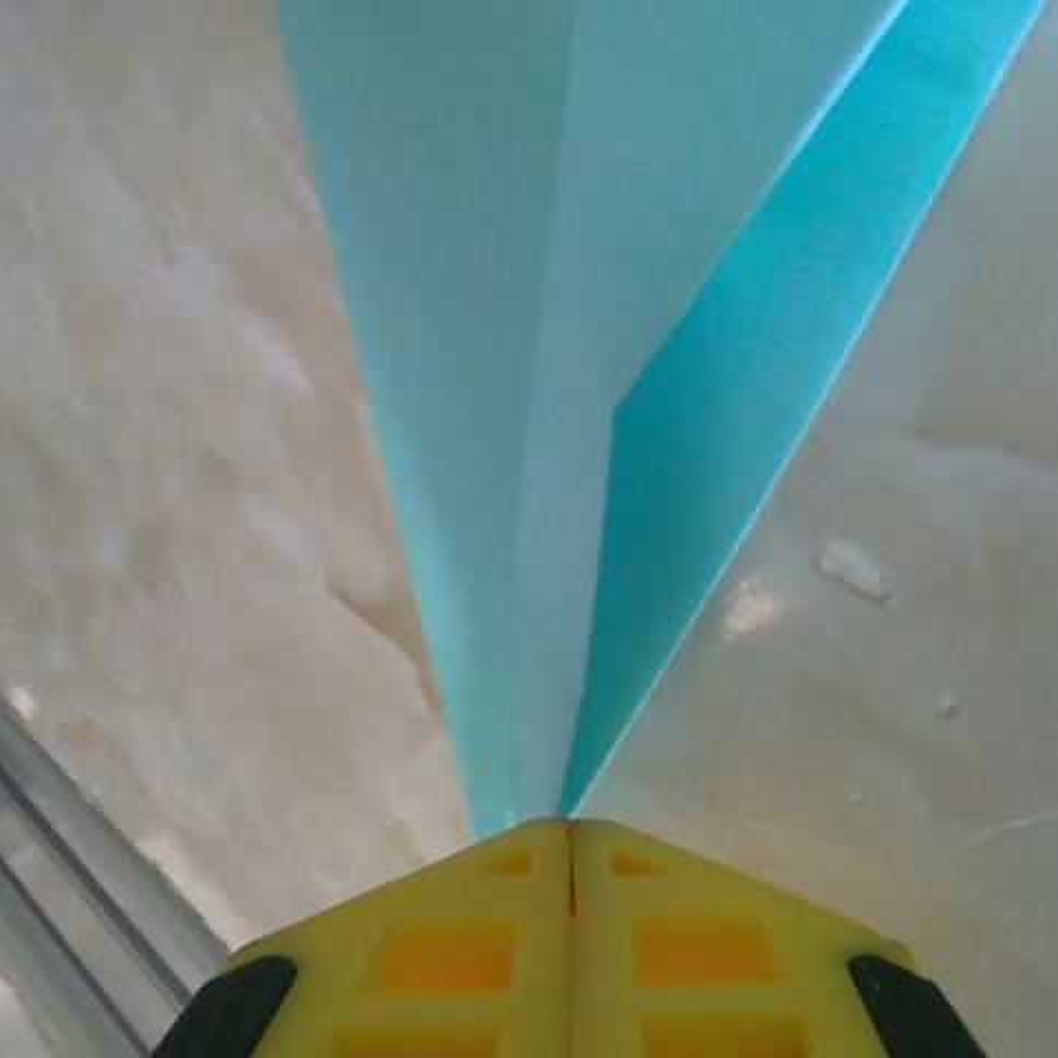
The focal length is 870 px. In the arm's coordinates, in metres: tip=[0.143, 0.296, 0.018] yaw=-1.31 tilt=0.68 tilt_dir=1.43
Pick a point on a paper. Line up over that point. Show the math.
Paper: pixel (519, 331)
Spot straight below the gripper: (615, 829)
Offset right in the picture ≈ -0.013 m
Offset up in the picture ≈ 0.056 m
Picture right, in the arm's axes = (cos(yaw), sin(yaw)) = (cos(-1.31), sin(-1.31)) = (0.258, -0.966)
Picture up, in the arm's axes = (-sin(yaw), cos(yaw)) = (0.966, 0.258)
Move = offset right × picture right + offset up × picture up = -0.013 × (0.258, -0.966) + 0.056 × (0.966, 0.258) = (0.051, 0.027) m
New position = tip + move = (0.143, 0.296) + (0.051, 0.027) = (0.194, 0.323) m
Length of the move = √(0.051² + 0.027²) = 0.058 m
Lined up before moving (within 0.02 m)? 0.058 ≥ 0.02, so no
